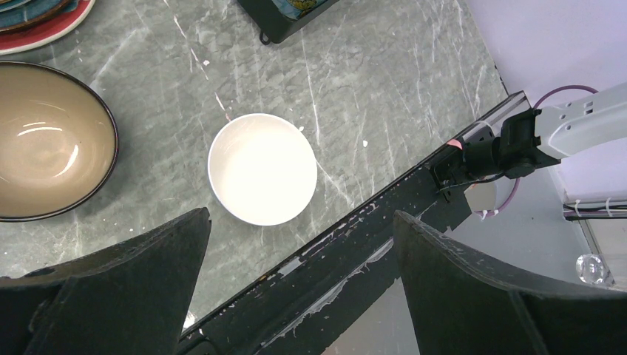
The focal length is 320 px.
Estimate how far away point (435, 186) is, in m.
0.536
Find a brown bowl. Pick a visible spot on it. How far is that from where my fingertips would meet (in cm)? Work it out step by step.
Where the fingertips would meet: at (299, 217), depth: about 14.9 cm
Brown bowl: at (58, 122), depth: about 29.1 cm
Ahead = object depth - fingertip depth = 29.1 - 14.9 = 14.2 cm
Right of the fingertips: about -22.9 cm
Down from the fingertips: about -7.0 cm
Total distance = sqrt(ahead^2 + right^2 + down^2) = sqrt(14.2^2 + (-22.9)^2 + (-7.0)^2) = 27.8 cm
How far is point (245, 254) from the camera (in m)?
0.371
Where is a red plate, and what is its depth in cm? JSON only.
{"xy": [18, 42], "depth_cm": 27.6}
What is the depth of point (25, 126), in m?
0.279
